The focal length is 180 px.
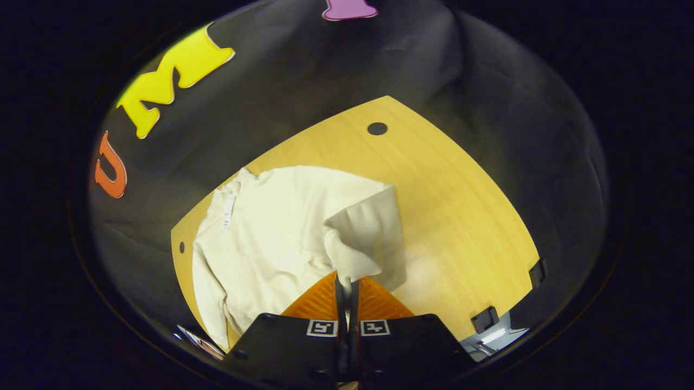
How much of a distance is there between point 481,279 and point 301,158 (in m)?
0.552

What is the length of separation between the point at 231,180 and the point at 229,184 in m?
0.034

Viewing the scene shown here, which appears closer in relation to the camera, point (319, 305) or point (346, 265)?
point (319, 305)

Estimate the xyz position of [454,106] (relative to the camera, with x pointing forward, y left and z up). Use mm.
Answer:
(588, -500, 498)

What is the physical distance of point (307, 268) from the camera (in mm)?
313

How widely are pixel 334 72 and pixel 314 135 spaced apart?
0.758ft

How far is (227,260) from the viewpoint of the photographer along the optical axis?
0.368m

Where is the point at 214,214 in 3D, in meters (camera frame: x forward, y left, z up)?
(0.448, 0.442, -0.056)

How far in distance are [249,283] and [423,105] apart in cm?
92.2

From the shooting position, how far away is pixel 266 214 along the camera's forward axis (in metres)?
0.398

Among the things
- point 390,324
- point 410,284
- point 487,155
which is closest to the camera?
point 390,324

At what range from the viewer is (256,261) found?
1.148 feet

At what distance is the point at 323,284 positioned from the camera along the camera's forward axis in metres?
0.114

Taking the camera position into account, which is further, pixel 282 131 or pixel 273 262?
pixel 282 131

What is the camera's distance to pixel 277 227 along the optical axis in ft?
1.232

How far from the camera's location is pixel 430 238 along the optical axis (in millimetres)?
299

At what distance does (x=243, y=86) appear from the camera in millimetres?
278

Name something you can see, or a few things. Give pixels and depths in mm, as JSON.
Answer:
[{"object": "cream garment", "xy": [276, 227], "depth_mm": 376}, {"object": "sleeve", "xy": [351, 259], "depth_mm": 134}, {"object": "small label", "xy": [229, 212], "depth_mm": 434}, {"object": "light wooden table", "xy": [461, 206], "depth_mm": 310}]
